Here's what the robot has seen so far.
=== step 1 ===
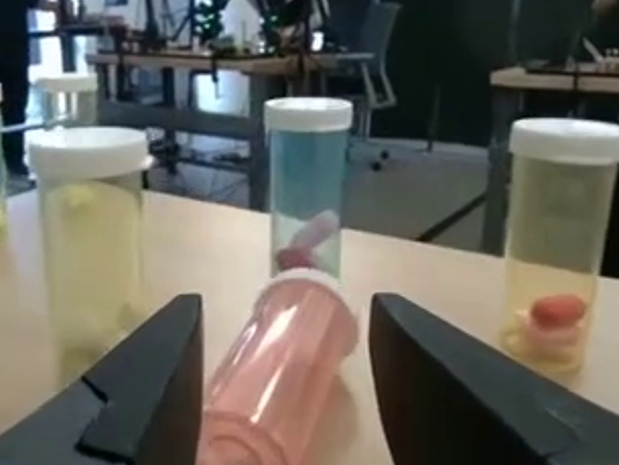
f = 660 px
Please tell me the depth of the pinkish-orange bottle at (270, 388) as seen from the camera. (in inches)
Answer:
Around 5.1 in.
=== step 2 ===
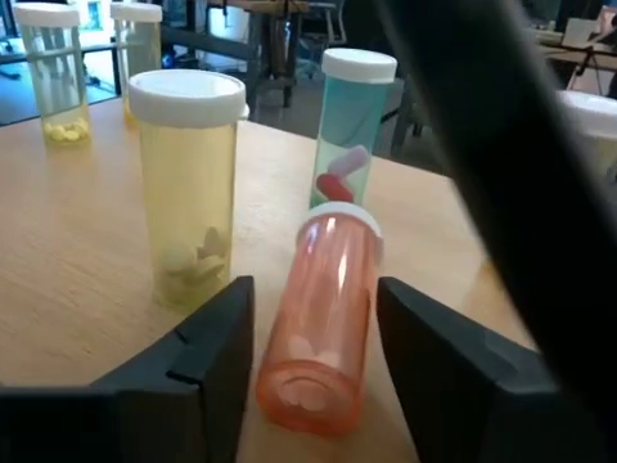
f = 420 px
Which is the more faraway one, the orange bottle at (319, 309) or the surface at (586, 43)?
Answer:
The surface at (586, 43).
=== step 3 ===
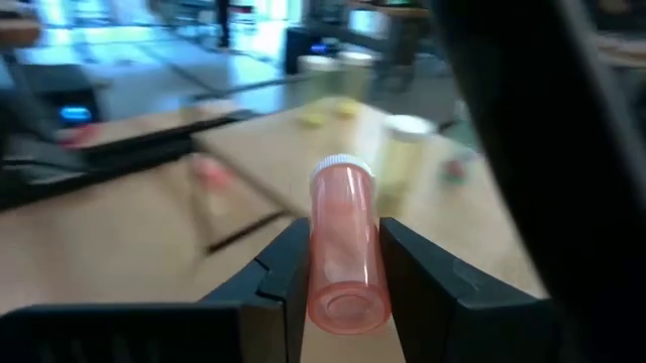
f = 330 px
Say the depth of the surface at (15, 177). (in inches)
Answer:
Around 14.6 in.
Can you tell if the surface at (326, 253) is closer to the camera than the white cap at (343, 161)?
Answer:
Yes.
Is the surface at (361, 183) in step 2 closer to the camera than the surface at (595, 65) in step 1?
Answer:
Yes.
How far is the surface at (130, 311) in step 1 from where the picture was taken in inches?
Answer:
Around 6.1 in.
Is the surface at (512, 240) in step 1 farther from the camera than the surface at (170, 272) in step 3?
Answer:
No.
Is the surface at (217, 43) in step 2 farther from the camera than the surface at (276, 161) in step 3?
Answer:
Yes.
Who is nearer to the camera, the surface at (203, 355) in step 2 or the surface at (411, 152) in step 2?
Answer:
The surface at (203, 355) in step 2.
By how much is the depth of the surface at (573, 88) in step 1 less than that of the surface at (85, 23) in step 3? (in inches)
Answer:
39.9 in.
